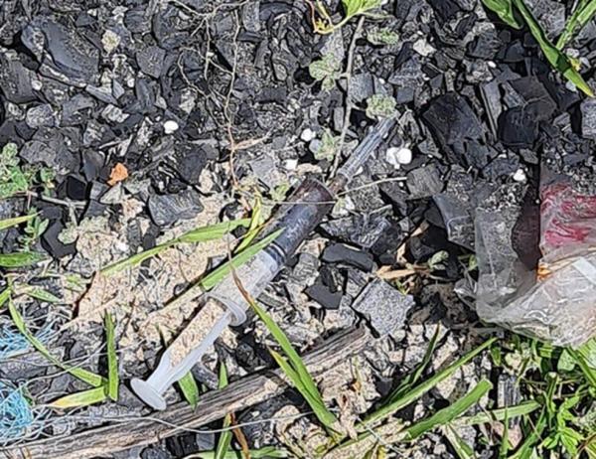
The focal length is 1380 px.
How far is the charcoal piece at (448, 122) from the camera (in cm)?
54.4
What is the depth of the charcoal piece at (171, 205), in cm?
54.7
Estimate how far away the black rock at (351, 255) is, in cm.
54.7
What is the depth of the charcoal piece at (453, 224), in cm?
53.6
